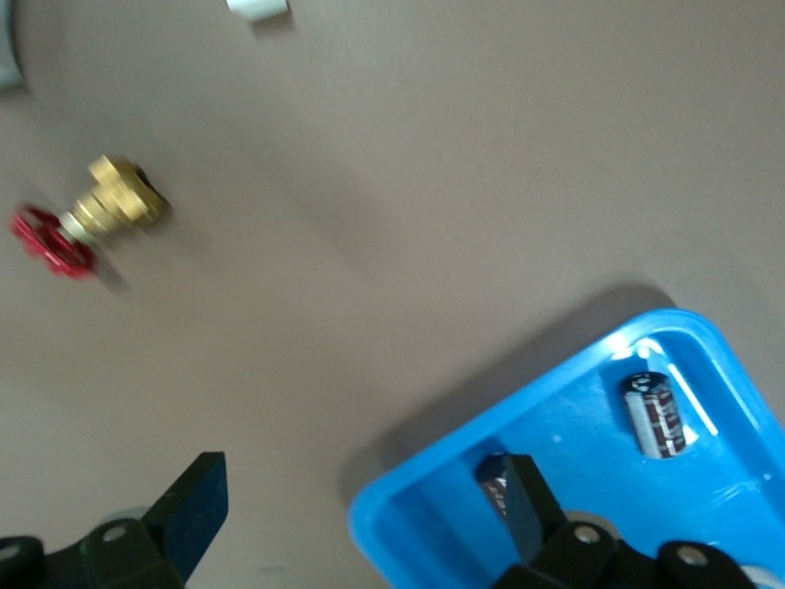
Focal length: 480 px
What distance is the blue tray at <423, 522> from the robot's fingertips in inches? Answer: 8 inches
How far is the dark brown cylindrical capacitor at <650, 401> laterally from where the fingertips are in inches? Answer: 6 inches to the right
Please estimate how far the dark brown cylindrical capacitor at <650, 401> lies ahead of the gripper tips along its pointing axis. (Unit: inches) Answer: 5 inches
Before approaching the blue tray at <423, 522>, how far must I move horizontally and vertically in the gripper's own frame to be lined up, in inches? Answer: 1 inch to the right, 5 inches down
